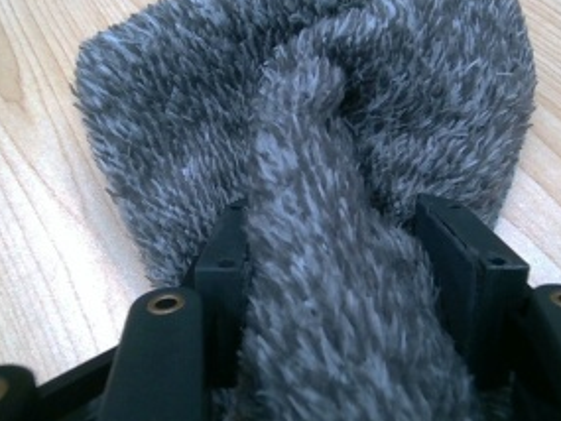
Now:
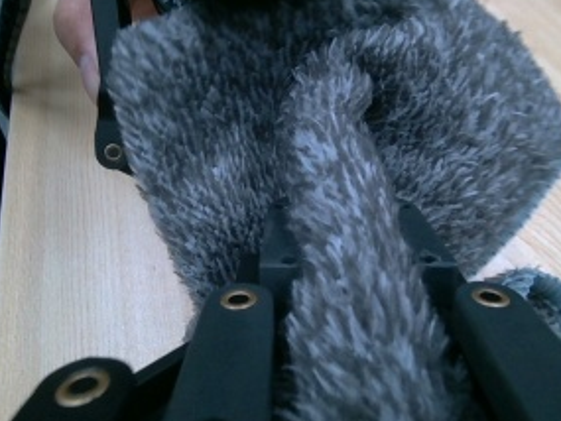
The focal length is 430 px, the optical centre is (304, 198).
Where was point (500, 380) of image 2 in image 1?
on the gripper
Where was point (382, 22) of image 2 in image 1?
moved
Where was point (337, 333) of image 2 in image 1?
moved
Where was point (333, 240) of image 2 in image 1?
moved
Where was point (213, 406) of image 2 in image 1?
on the gripper
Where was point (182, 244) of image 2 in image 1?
moved
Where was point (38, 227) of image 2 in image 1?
out of view
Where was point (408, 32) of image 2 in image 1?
moved
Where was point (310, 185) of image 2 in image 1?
moved
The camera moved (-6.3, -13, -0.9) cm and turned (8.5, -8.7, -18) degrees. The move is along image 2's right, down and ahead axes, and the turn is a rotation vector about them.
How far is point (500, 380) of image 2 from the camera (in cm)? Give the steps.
In image 1: it moves with the camera, so can't triangulate
Depth ≈ 5.4 cm
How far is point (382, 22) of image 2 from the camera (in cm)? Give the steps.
In image 1: it moved, so can't triangulate
Depth ≈ 10.6 cm
